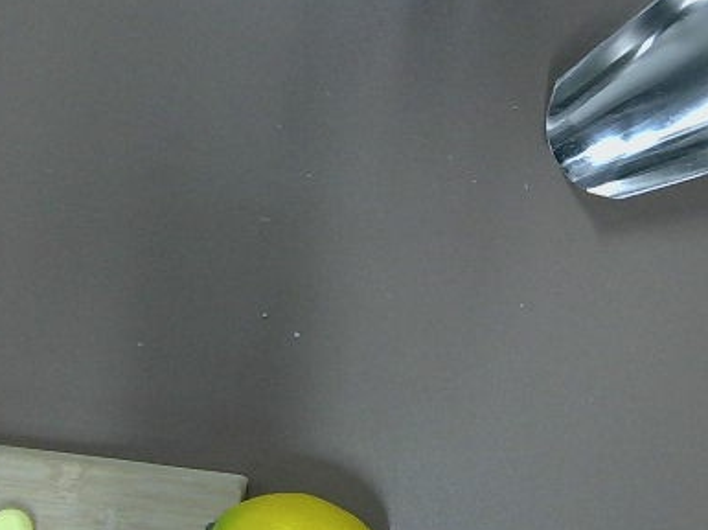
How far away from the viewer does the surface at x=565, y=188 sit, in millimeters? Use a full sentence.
Seen from the camera, the surface at x=565, y=188 lies at a depth of 441 mm.
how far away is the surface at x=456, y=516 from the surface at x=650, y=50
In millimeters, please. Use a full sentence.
The actual distance between the surface at x=650, y=50 and the surface at x=456, y=516 is close to 258 mm.
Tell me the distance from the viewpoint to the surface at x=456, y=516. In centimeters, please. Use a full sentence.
From where the picture was taken, the surface at x=456, y=516 is about 43.8 cm away.
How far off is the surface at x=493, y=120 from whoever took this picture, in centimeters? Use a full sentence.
The surface at x=493, y=120 sits 44.5 cm from the camera.
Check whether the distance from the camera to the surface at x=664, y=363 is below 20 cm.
nope
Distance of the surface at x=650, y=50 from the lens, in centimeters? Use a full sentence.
The depth of the surface at x=650, y=50 is 41.7 cm.
